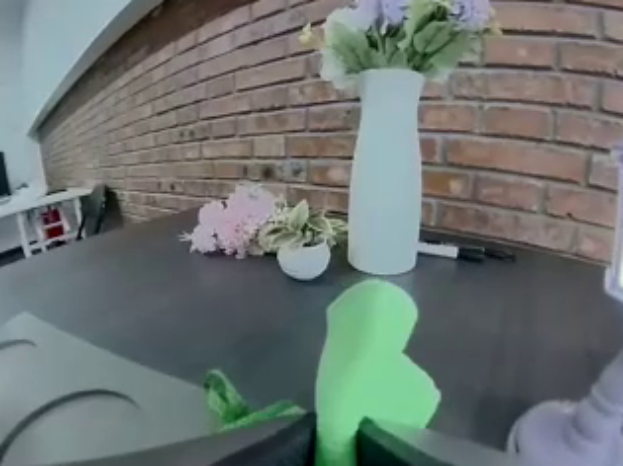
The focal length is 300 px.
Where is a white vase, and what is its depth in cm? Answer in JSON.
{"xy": [384, 198], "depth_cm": 33.4}
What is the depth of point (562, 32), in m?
0.317
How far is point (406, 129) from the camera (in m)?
0.308
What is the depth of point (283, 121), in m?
0.653
